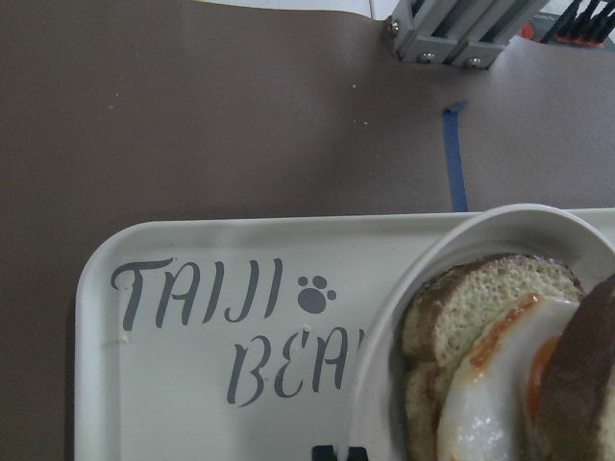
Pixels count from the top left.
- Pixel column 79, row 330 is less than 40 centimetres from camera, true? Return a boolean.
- True
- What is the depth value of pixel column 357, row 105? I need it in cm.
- 26.8 centimetres
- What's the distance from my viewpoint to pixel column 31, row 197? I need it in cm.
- 20.9 centimetres
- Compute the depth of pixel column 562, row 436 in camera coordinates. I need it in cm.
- 13.7 centimetres
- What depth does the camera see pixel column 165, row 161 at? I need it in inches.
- 9.0 inches
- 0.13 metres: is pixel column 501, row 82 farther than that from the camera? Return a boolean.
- True
